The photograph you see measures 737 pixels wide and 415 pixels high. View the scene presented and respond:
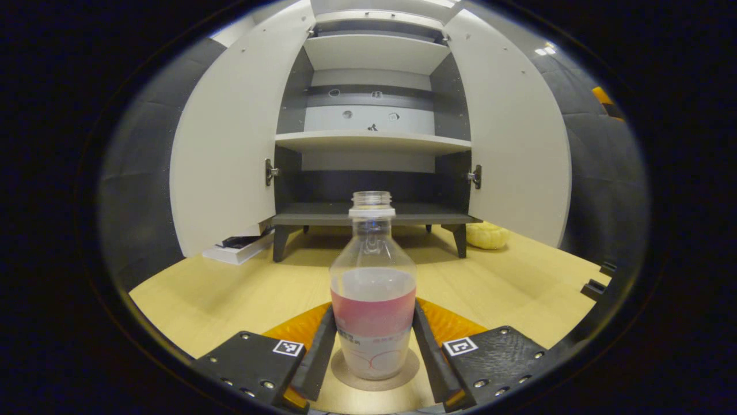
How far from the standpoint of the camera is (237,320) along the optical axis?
0.199 metres

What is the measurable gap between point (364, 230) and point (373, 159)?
1.798ft

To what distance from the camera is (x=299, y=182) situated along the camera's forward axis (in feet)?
1.913

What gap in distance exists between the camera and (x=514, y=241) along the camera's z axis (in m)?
0.539

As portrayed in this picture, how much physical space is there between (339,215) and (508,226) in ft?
1.186

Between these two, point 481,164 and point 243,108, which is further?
point 481,164

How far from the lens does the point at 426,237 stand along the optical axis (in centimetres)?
63.1

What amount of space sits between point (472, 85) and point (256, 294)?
30.03 inches

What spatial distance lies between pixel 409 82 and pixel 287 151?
2.055ft

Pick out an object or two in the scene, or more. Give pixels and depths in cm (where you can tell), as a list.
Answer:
- round coaster (374,384)
- cabinet (371,144): 44.9 cm
- clear plastic bottle (373,300)
- wooden table (230,294): 26.3 cm

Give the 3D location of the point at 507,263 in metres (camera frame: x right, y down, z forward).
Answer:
(0.395, 0.169, 0.395)

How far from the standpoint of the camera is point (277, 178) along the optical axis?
1.348 feet

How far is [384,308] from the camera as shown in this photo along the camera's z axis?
0.100 m

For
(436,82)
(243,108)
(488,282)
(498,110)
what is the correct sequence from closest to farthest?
(243,108)
(498,110)
(488,282)
(436,82)

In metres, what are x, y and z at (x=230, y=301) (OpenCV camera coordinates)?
(-0.270, 0.199, 0.241)

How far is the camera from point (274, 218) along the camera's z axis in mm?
378

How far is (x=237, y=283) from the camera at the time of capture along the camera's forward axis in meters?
0.307

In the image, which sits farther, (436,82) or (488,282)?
(436,82)
